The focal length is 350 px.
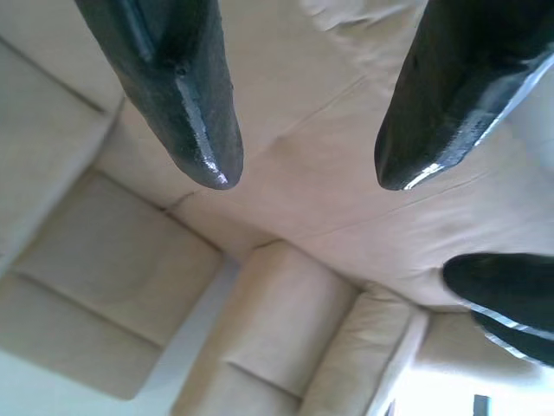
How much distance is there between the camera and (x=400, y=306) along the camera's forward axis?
3.525 feet

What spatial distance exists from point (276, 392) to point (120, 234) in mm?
563

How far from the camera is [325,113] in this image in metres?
0.603

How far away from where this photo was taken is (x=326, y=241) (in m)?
0.966

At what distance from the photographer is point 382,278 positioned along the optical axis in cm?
98.8

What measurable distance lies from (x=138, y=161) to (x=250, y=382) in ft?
2.241

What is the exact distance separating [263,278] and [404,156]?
0.942m

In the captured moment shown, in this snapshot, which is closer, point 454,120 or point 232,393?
point 454,120

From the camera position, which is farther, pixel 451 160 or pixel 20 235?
pixel 20 235

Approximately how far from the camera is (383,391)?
89.2 cm

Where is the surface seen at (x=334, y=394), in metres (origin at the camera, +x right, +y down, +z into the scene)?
(0.140, 0.466, 0.854)

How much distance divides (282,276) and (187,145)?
3.274 ft

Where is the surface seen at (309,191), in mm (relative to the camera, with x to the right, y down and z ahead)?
(79, -29, 861)

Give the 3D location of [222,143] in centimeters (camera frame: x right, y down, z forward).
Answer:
(-1.2, -1.3, 7.7)

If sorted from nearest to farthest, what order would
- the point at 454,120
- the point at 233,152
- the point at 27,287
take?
the point at 454,120 < the point at 233,152 < the point at 27,287

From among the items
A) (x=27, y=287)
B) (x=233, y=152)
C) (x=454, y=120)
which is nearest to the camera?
(x=454, y=120)

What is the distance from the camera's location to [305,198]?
884 millimetres

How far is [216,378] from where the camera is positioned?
0.850 meters

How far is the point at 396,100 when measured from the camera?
0.084 metres

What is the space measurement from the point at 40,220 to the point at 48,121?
261mm

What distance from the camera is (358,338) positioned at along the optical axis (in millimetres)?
961

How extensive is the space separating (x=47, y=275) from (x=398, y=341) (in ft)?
3.107
